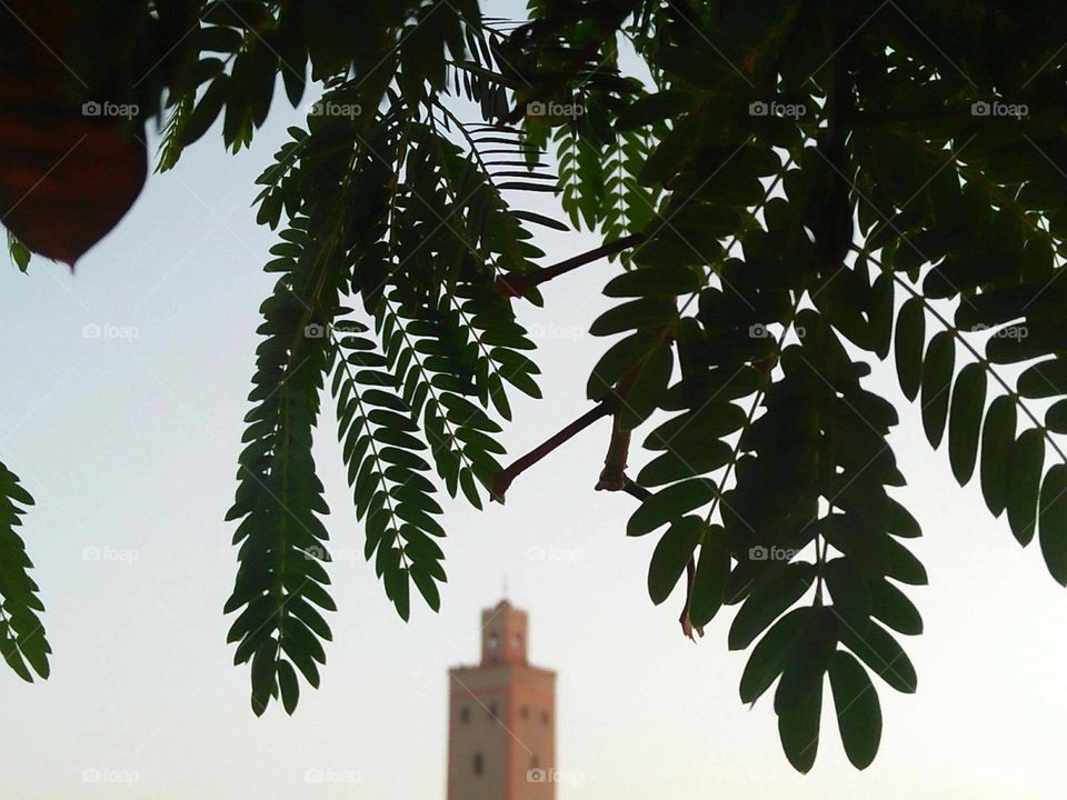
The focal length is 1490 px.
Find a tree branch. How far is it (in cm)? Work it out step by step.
Location: (548, 447)
Opposite edges: (489, 491), (615, 398)
Apparent size = sqrt((615 - 489)**2 + (491 - 398)**2) = 157 px
True size ~ 2.8 cm
Depth = focal length * true size / apparent size = 1490 * 2.8 / 157 = 26.6 cm
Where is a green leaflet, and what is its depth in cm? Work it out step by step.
Location: (966, 421)
Opposite edges: (959, 483), (973, 363)
Apparent size = sqrt((973 - 959)**2 + (483 - 363)**2) = 121 px
True size ~ 2.0 cm
Depth = focal length * true size / apparent size = 1490 * 2.0 / 121 = 24.6 cm
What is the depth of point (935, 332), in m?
0.252
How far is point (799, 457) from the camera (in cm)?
22.7
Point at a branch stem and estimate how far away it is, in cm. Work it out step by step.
Location: (562, 267)
Opposite edges: (497, 291), (644, 236)
Apparent size = sqrt((644 - 497)**2 + (291 - 236)**2) = 157 px
True size ~ 2.7 cm
Depth = focal length * true size / apparent size = 1490 * 2.7 / 157 = 25.6 cm
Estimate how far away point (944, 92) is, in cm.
27.5
